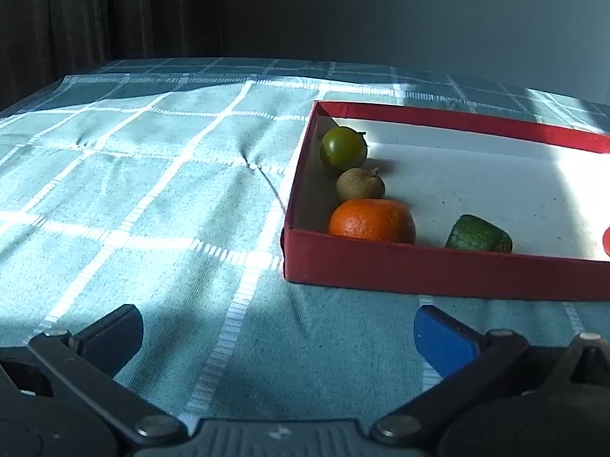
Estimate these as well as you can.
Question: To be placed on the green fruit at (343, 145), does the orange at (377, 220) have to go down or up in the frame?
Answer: Up.

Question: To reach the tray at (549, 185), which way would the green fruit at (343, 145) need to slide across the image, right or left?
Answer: Right.

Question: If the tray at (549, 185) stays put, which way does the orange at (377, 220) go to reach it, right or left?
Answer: Right.

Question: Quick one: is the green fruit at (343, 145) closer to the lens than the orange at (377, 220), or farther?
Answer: Farther.

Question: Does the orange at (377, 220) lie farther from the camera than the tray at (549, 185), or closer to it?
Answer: Closer.

